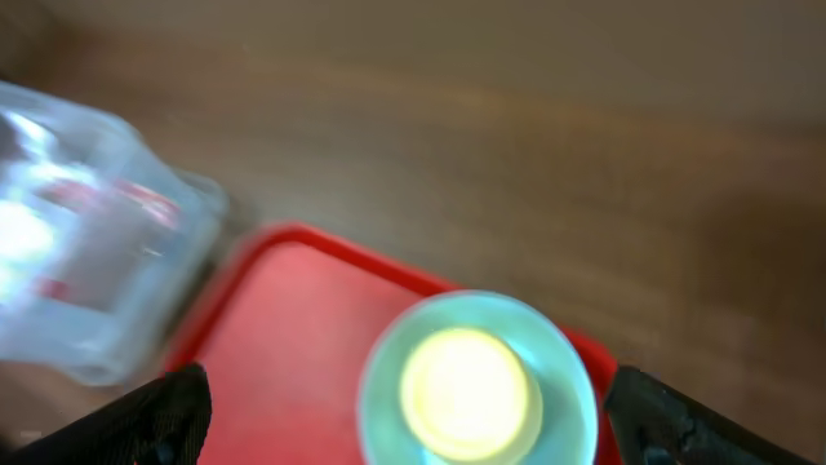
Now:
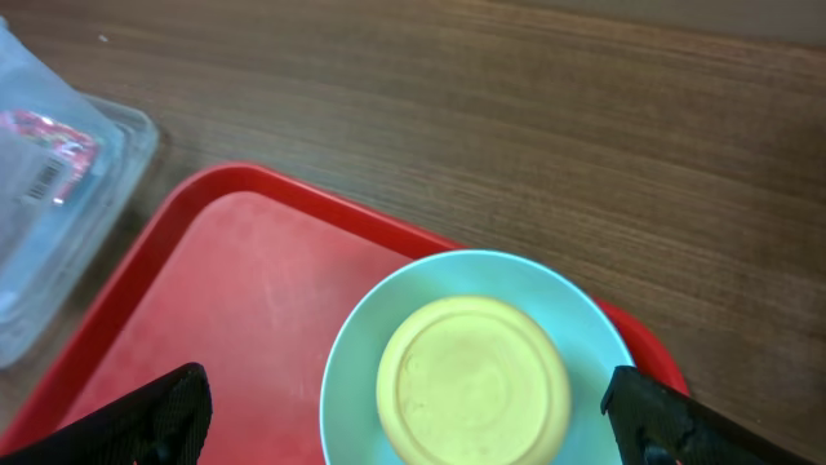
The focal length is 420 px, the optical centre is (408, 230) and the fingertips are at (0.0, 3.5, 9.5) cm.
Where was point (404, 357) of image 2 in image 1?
[419, 369]
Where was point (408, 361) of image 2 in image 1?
[421, 371]
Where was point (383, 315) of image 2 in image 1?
[404, 341]
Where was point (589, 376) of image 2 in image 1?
[558, 391]
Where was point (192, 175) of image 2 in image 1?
[256, 231]
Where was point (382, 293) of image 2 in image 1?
[403, 325]
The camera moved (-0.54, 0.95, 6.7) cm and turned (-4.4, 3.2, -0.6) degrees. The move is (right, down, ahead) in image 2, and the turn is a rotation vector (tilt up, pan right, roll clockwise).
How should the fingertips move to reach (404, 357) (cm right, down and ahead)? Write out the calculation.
In image 1: (419, 369)
Lens distortion: small
Corrected for the turn = (419, 369) rotated by (4.4, -3.2, 0.6) degrees = (394, 334)
Disparity in y = 334 - 357 = -23 px
Pixels from centre = 334 - 230 = 104 px
Depth = (focal length × move down - pixels from centre × move ahead) / disparity = (420 × 0.95 - 104 × 6.7) / (-23) = (399 - 696.8) / (-23) = -297.8 / (-23) = 12.9 cm
Right of the camera = (x - centre x) × depth / focal length = (404 - 408) × 12.9 / 420 = -0.1 cm
Down from the camera = (y - centre y) × depth / focal length = (357 - 230) × 12.9 / 420 = 3.9 cm
Offset = (right, down, depth) - fingertips = (-0.1, 3.9, 12.9) - (0.0, 3.5, 9.5) = (-0.1, 0.4, 3.4) cm
Would the fingertips close on that exact spot? no
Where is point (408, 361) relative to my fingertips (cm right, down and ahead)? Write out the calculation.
In image 1: (421, 371)
Lens distortion: small
Corrected for the turn = (421, 371) rotated by (4.4, -3.2, 0.6) degrees = (396, 336)
Disparity in y = 336 - 361 = -25 px
Pixels from centre = 336 - 230 = 106 px
Depth = (focal length × move down - pixels from centre × move ahead) / disparity = (420 × 0.95 - 106 × 6.7) / (-25) = (399 - 710.2) / (-25) = -311.2 / (-25) = 12.4 cm
Right of the camera = (x - centre x) × depth / focal length = (408 - 408) × 12.4 / 420 = 0.0 cm
Down from the camera = (y - centre y) × depth / focal length = (361 - 230) × 12.4 / 420 = 3.9 cm
Offset = (right, down, depth) - fingertips = (0.0, 3.9, 12.4) - (0.0, 3.5, 9.5) = (0.0, 0.4, 2.9) cm
Would the fingertips close on that exact spot? no
